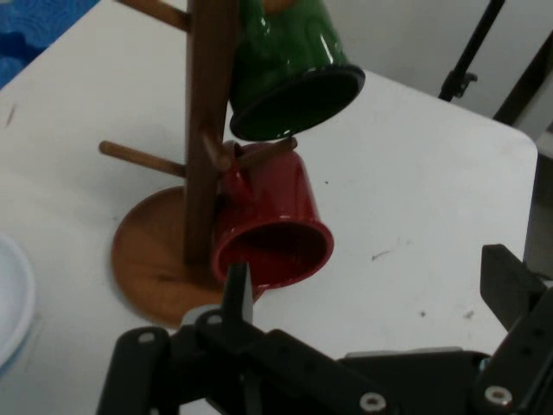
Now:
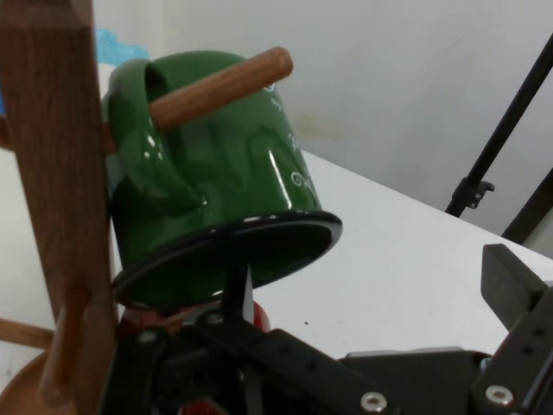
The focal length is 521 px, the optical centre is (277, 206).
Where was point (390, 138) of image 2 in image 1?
[385, 42]
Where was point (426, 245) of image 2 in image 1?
[418, 124]
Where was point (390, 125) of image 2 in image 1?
[385, 30]
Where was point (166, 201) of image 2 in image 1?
[269, 59]
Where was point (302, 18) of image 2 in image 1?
out of view
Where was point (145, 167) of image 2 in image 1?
[261, 38]
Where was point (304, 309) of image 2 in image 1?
[325, 174]
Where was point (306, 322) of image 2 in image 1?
[327, 182]
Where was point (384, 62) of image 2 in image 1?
out of view
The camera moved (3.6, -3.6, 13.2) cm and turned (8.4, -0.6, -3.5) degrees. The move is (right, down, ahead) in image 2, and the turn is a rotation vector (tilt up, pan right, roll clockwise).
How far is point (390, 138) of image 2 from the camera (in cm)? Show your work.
Same point in image 1: (385, 42)
Lens distortion: small
Without the rotation = (385, 42) rotated by (-8.4, 0.6, 3.5) degrees = (394, 129)
Shift in y = 129 - 138 = -9 px, too small to triangulate
Estimated depth ≈ 103.9 cm
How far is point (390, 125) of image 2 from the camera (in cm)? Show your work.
Same point in image 1: (385, 30)
Lens distortion: small
Without the rotation = (385, 30) rotated by (-8.4, 0.6, 3.5) degrees = (395, 118)
Shift in y = 118 - 125 = -7 px, too small to triangulate
Estimated depth ≈ 101.9 cm
